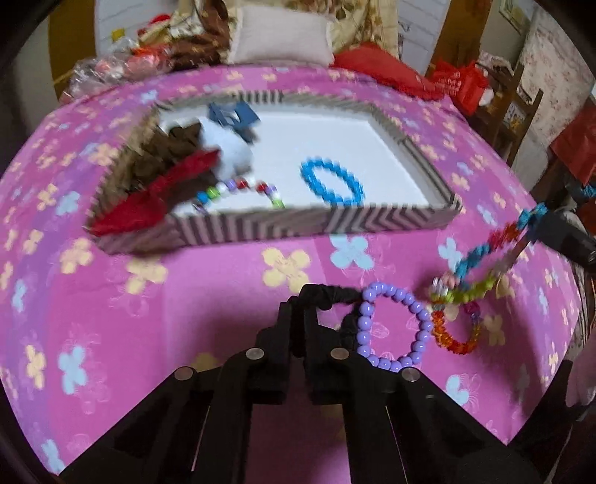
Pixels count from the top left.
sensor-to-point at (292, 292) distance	0.153 m.
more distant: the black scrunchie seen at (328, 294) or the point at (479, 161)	The point at (479, 161).
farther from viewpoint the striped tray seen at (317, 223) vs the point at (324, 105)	The point at (324, 105).
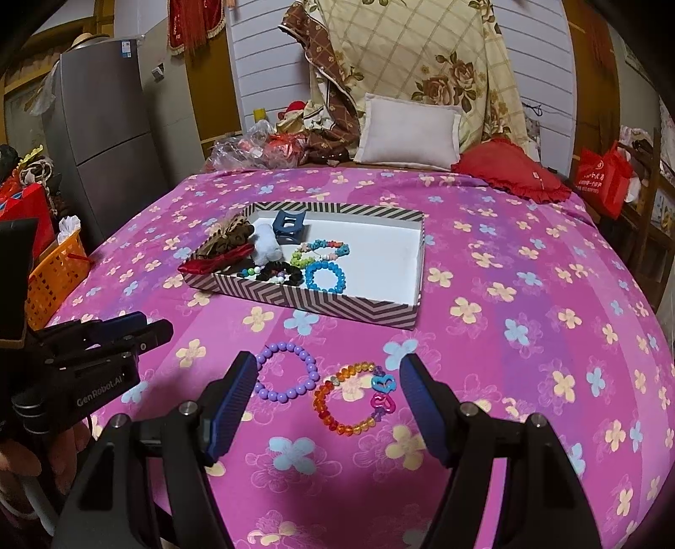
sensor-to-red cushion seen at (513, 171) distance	0.558 m.
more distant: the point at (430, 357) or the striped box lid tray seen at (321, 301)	The striped box lid tray seen at (321, 301).
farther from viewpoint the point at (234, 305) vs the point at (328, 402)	The point at (234, 305).
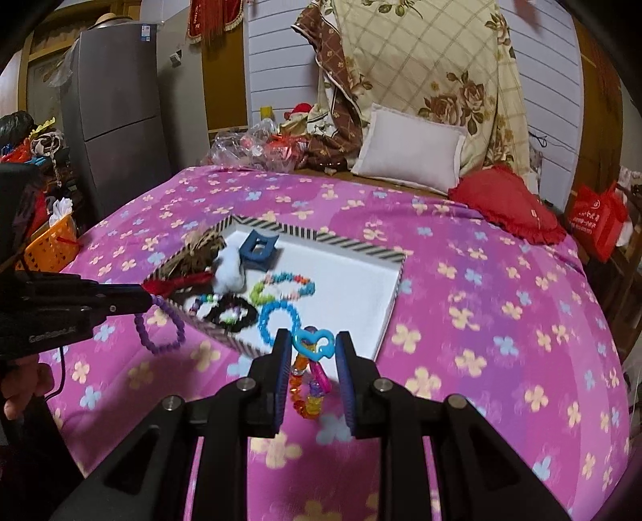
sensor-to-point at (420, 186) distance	0.770 m.
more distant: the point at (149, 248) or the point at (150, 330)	The point at (149, 248).
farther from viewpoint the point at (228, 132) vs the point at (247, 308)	The point at (228, 132).
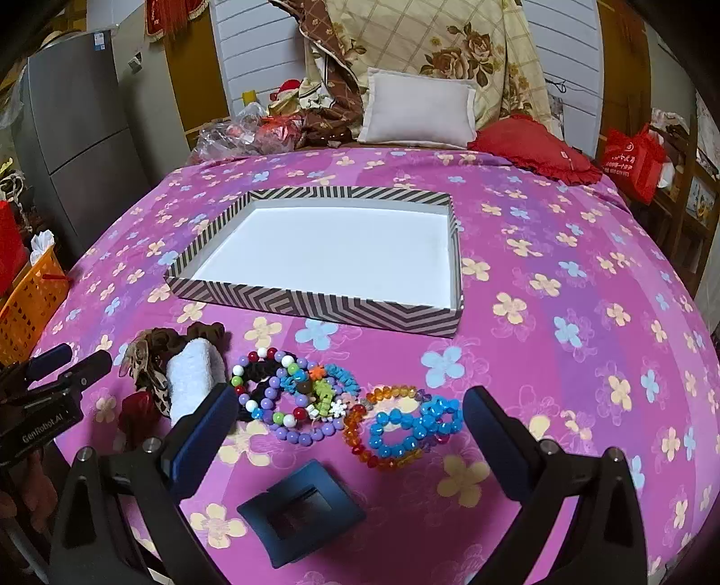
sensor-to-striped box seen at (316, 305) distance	0.240 m.
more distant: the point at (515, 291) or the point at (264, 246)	The point at (264, 246).
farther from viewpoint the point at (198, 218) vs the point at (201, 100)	The point at (201, 100).
